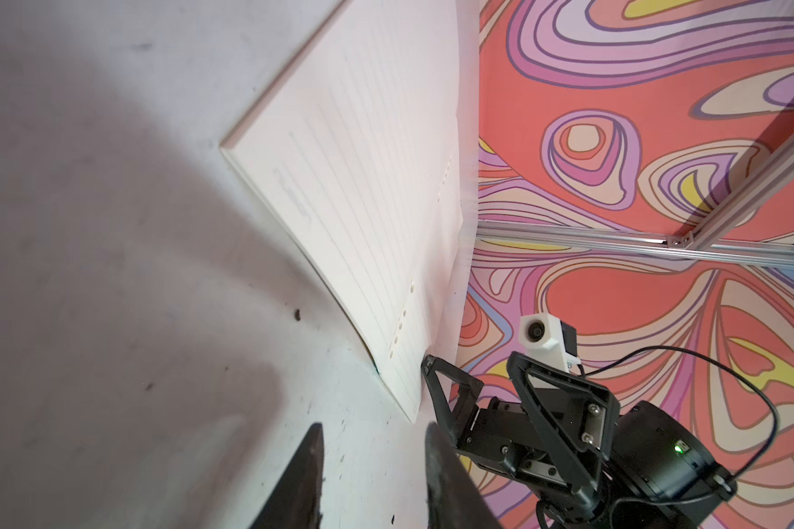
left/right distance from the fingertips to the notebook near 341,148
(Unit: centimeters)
1.1 centimeters left
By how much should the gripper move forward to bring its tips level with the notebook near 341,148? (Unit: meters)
0.050 meters
